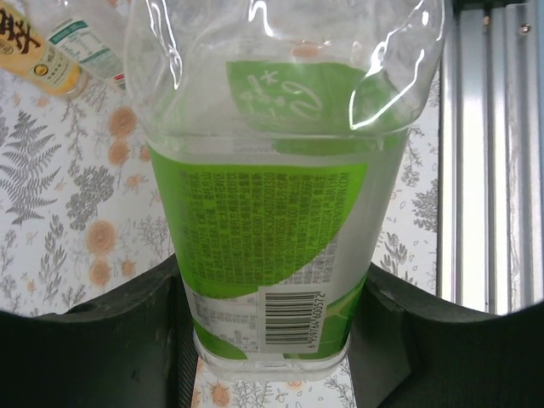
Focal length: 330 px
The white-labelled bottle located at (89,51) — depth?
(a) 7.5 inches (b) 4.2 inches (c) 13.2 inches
(c)

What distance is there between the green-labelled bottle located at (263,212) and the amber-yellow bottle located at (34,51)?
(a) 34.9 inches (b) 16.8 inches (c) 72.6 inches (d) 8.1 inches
(b)

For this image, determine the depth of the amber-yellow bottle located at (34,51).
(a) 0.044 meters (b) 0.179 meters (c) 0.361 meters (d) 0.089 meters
(c)

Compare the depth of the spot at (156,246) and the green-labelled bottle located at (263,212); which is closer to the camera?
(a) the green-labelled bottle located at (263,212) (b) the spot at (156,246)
(a)

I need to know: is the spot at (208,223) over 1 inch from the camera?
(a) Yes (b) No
(a)

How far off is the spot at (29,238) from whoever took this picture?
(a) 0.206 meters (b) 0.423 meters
(b)

